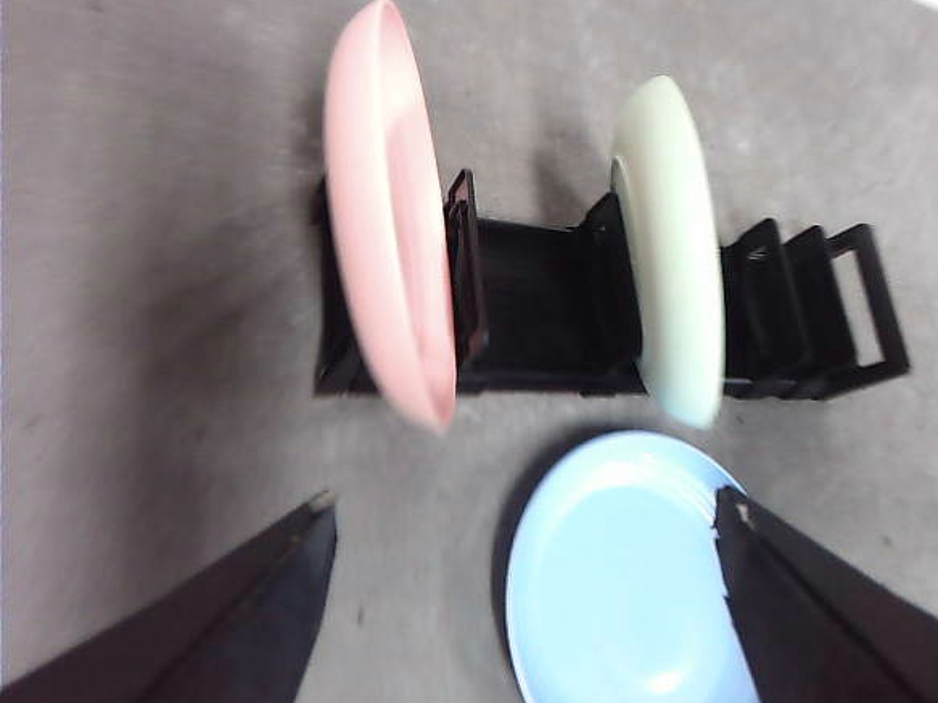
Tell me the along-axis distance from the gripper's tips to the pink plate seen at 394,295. 6.0 inches
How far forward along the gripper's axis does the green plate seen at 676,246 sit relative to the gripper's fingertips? 8.7 inches
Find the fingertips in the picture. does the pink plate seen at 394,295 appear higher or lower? higher
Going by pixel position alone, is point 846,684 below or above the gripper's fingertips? below
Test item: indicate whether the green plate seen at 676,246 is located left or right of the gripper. right
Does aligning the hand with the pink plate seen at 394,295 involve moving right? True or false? false
